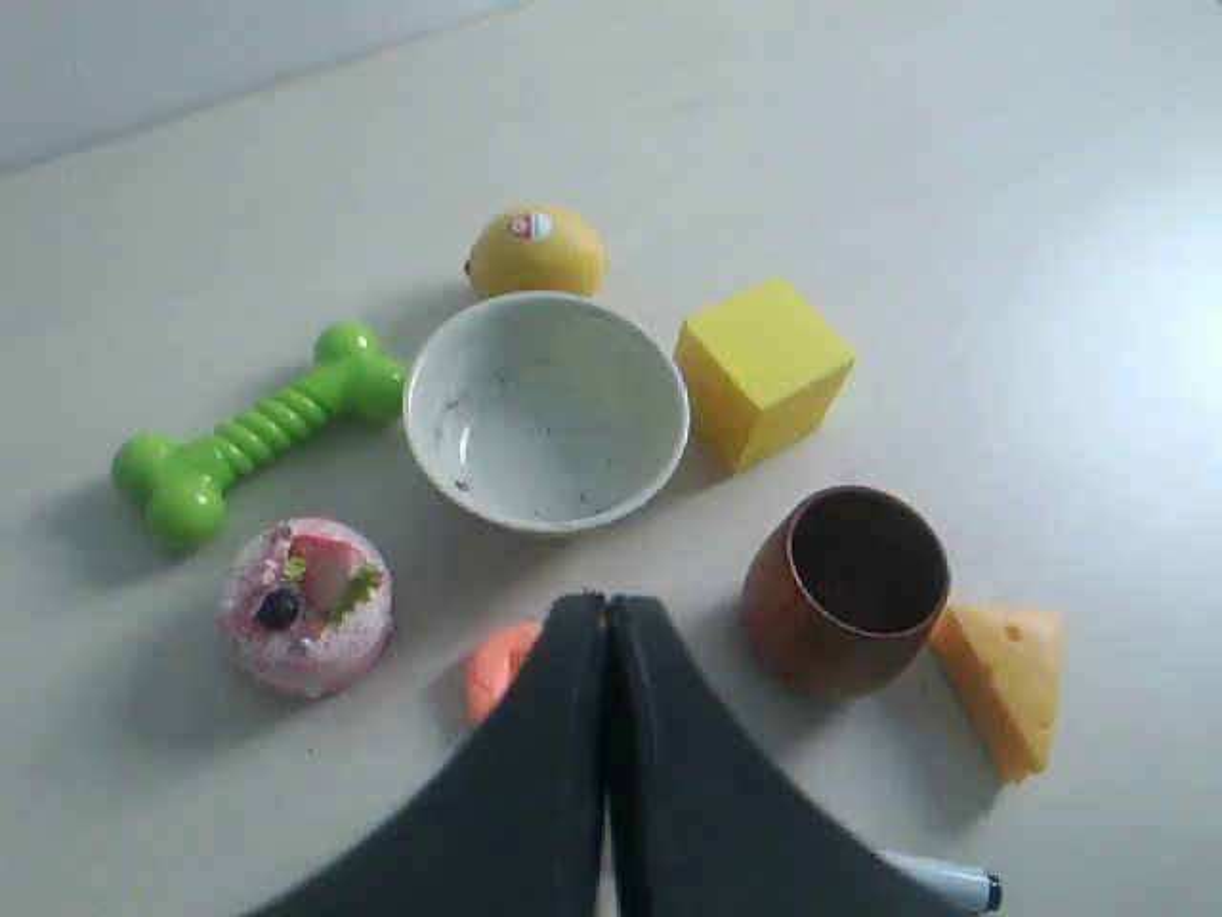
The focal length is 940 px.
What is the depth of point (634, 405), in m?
0.460
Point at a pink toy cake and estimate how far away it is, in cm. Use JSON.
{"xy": [308, 621], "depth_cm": 36.8}
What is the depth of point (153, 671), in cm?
39.3
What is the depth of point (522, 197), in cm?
56.8
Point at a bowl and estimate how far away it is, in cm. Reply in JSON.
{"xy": [545, 409], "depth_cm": 47.4}
